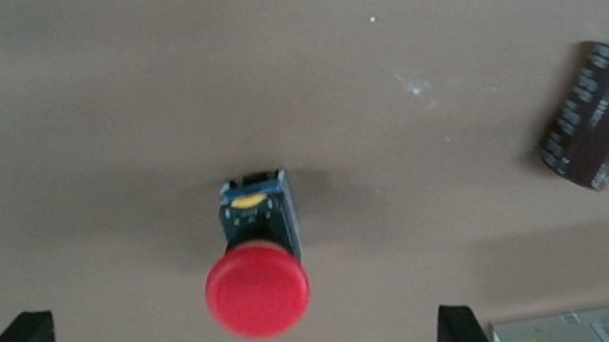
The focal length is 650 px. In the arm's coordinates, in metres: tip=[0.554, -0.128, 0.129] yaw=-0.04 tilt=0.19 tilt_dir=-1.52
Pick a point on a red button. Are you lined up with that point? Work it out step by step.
Red button: pixel (257, 289)
Spot straight below the gripper: (262, 131)
Offset right in the picture ≈ -0.002 m
Offset up in the picture ≈ -0.035 m
Picture right, in the arm's axes = (cos(yaw), sin(yaw)) = (cos(-0.04), sin(-0.04)) = (0.999, -0.040)
Picture up, in the arm's axes = (-sin(yaw), cos(yaw)) = (0.040, 0.999)
Move = offset right · picture right + offset up · picture up = -0.002 · (0.999, -0.040) + (-0.035) · (0.040, 0.999) = (-0.003, -0.035) m
Target = tip + move = (0.554, -0.128) + (-0.003, -0.035) = (0.551, -0.163) m
Length of the move = √((-0.003)² + (-0.035)²) = 0.035 m
Lined up (within 0.02 m)? 0.035 ≥ 0.02, so no
